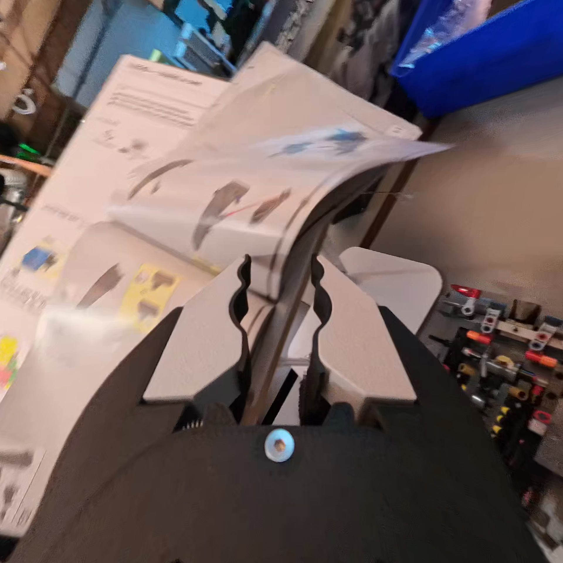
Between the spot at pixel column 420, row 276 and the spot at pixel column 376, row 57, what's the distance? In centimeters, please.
Roughly 32 cm.
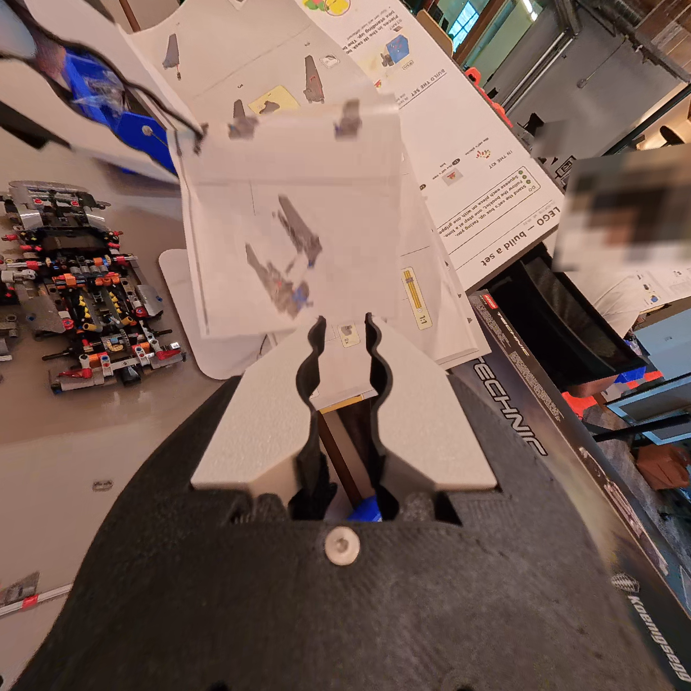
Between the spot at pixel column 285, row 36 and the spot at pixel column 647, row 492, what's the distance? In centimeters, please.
Roughly 427 cm.
